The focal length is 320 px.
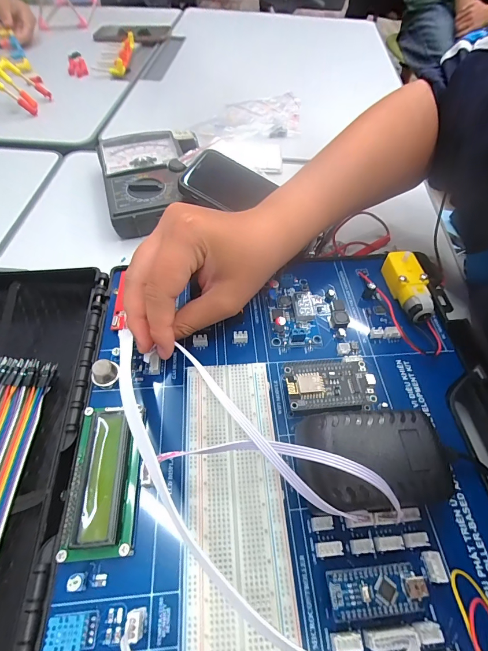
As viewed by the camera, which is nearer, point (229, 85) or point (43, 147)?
point (43, 147)

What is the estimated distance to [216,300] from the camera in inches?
8.21

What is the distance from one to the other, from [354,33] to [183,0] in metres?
0.750

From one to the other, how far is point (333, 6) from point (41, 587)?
1628mm

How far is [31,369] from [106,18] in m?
1.006

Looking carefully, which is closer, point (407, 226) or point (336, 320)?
point (336, 320)

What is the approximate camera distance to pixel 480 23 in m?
1.112

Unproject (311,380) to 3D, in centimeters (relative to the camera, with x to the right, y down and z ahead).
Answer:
(4.5, 3.7, 21.3)

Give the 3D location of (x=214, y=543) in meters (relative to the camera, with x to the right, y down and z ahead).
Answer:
(-0.015, 0.114, 0.168)

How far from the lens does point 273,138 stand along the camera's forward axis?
48.8 centimetres

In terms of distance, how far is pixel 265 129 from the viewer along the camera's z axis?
0.489 m

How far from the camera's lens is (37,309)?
0.278 meters

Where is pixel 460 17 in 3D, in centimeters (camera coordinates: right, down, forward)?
(76.0, -108.1, 113.1)

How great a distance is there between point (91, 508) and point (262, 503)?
92 mm

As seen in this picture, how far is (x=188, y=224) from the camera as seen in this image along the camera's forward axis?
0.186 m

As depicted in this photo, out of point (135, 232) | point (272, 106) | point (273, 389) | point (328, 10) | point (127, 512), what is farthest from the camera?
point (328, 10)

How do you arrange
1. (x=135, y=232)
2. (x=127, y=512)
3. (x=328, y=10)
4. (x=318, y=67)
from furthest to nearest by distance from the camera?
(x=328, y=10) → (x=318, y=67) → (x=135, y=232) → (x=127, y=512)

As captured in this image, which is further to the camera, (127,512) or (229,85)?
(229,85)

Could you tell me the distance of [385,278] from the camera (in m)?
0.284

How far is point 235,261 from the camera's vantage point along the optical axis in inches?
7.98

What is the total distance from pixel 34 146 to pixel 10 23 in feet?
1.446

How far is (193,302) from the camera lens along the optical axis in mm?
217

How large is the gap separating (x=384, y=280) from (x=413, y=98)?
0.143 meters
